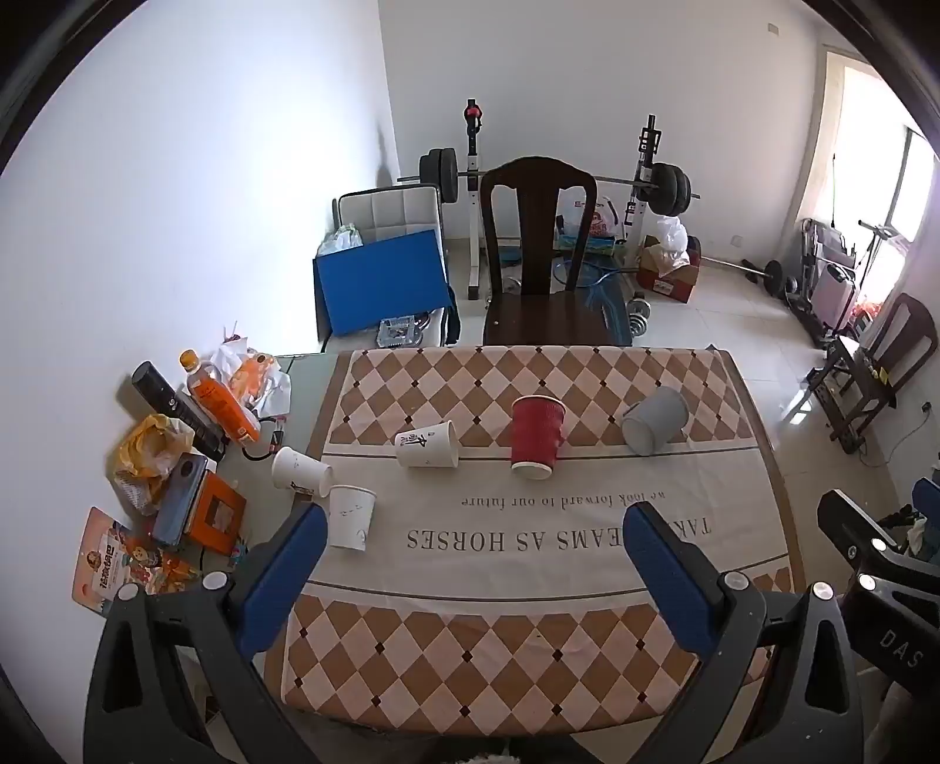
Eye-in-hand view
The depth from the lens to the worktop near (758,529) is 46 centimetres.
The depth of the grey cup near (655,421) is 52 centimetres.
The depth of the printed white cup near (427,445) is 54 centimetres.
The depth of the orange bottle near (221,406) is 52 centimetres.
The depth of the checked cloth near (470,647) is 41 centimetres.
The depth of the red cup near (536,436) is 54 centimetres.
